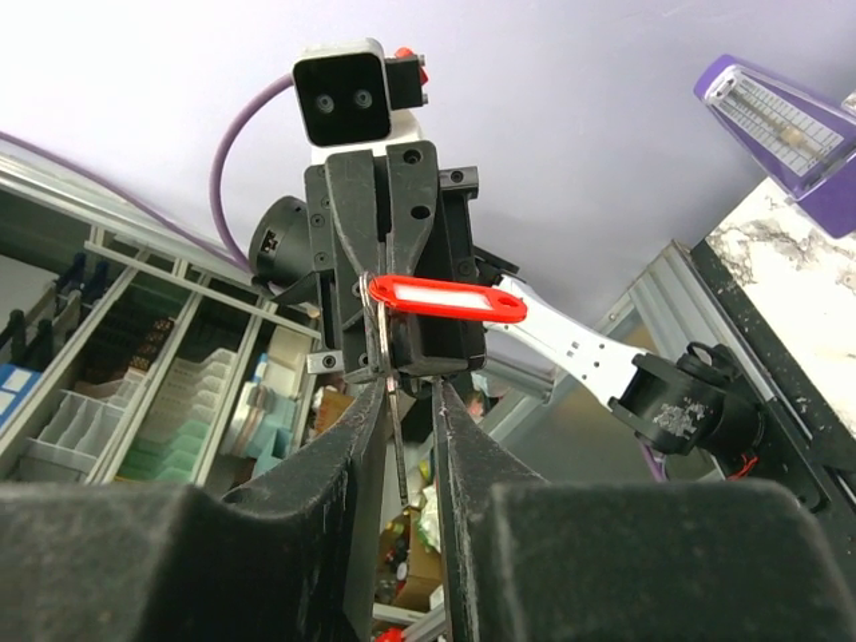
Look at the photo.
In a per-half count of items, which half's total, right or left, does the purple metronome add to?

Right.

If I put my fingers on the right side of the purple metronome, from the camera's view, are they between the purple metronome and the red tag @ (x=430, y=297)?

No.

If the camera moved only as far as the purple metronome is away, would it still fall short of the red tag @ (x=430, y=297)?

No.

